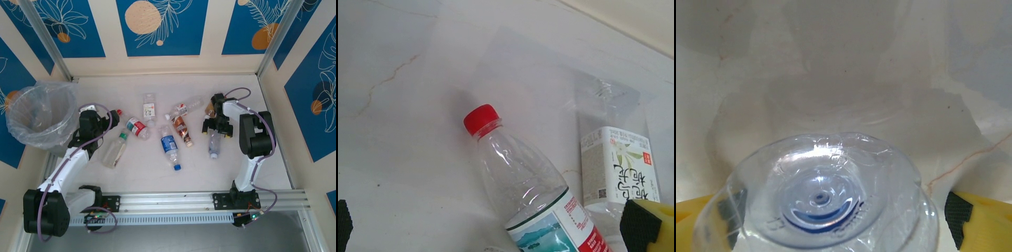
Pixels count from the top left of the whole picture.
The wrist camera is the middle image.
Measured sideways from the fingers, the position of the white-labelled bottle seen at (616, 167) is 13.3 centimeters to the right.
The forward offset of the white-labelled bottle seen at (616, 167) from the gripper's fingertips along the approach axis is 15.3 centimeters.
